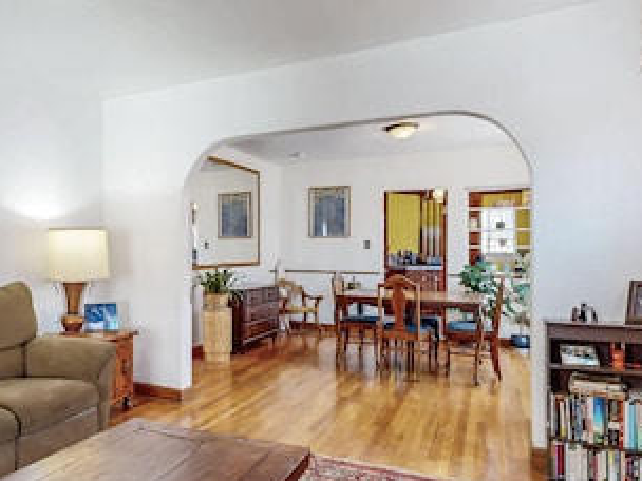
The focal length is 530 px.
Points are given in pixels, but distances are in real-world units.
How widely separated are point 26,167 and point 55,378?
5.24 ft

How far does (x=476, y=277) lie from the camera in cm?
594

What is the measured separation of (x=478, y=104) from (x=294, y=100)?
114cm

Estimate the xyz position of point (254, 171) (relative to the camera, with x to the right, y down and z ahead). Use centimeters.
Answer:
(-96, -92, 722)

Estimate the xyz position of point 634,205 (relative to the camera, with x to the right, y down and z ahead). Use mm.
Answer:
(1522, -173, 3250)

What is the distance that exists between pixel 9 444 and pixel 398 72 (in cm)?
307

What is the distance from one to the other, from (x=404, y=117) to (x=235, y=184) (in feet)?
12.5

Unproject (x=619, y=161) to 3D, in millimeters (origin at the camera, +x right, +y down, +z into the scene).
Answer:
(1462, -405, 3263)

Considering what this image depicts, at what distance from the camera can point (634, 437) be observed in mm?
3020

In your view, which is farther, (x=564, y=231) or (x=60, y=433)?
(x=564, y=231)

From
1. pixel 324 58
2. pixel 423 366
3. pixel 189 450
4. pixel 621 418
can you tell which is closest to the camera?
pixel 189 450

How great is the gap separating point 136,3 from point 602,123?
2.53 metres

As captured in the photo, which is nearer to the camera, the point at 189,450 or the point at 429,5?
the point at 189,450

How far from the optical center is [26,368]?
2835 mm

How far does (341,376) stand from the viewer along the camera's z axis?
5.09m

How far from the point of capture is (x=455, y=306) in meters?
5.20

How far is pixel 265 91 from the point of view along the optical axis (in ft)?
12.7

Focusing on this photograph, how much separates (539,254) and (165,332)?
8.54ft

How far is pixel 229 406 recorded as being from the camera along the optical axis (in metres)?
3.98

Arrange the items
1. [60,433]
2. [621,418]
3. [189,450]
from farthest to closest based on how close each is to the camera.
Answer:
[621,418], [60,433], [189,450]

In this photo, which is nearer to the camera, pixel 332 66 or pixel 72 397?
pixel 72 397

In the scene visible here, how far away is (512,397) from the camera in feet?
15.4

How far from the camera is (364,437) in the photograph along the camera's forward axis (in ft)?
11.4
